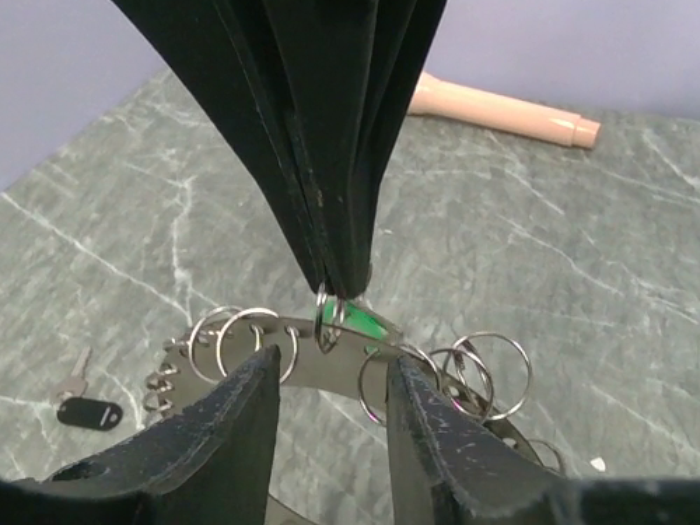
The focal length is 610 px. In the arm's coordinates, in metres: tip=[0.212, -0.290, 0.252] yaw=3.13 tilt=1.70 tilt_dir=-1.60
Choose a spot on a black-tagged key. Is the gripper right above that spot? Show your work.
Black-tagged key: pixel (93, 415)
Spot straight below the gripper: (332, 364)
Error right in the picture ≈ -0.210 m
Error up in the picture ≈ 0.156 m, ignoring height (the point only appears below the landing spot because of the viewpoint)
Picture right, in the arm's axes = (cos(yaw), sin(yaw)) = (cos(3.13), sin(3.13)) = (-1.000, 0.012)
Picture up, in the arm's axes = (-sin(yaw), cos(yaw)) = (-0.012, -1.000)
Move = error right × picture right + error up × picture up = -0.210 × (-1.000, 0.012) + 0.156 × (-0.012, -1.000) = (0.208, -0.159) m
New position = tip + move = (0.212, -0.290) + (0.208, -0.159) = (0.420, -0.449) m
Length of the move = √(0.208² + (-0.159)²) = 0.262 m
Lined up (within 0.02 m)? 0.262 ≥ 0.02, so no
